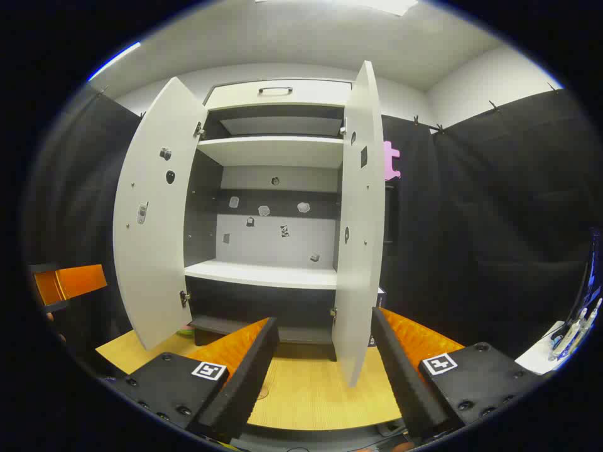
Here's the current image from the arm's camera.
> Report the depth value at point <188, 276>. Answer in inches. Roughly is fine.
About 21 in.
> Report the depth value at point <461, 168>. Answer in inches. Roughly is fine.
About 32 in.
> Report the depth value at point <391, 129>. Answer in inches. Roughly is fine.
About 39 in.
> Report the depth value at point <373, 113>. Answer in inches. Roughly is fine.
About 10 in.
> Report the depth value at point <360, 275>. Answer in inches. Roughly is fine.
About 12 in.
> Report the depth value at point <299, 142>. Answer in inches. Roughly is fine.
About 22 in.
